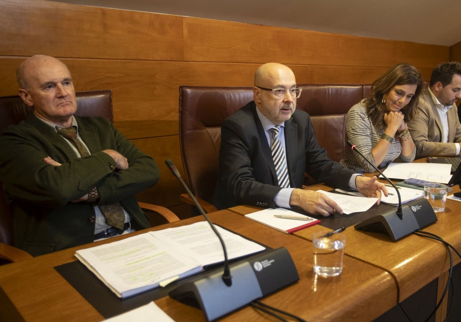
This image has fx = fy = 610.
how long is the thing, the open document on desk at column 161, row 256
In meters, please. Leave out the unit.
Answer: 0.42
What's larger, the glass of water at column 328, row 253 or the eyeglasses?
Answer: eyeglasses
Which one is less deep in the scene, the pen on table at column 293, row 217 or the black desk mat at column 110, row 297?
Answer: black desk mat
